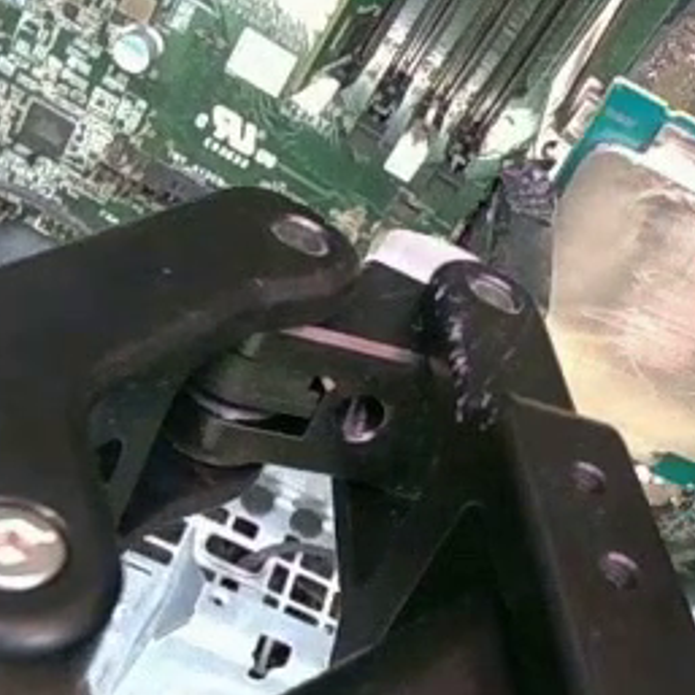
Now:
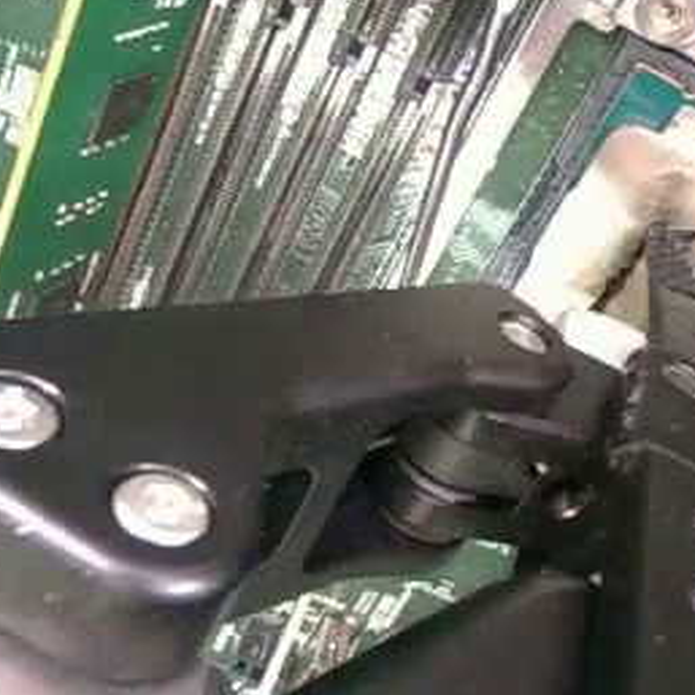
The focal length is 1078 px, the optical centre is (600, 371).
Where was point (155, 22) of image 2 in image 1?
out of view
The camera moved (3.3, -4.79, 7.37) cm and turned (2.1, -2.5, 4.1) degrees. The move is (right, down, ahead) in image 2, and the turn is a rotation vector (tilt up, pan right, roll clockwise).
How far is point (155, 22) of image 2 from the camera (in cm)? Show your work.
Same point in image 1: out of view, so can't triangulate
Depth ~ 13.4 cm
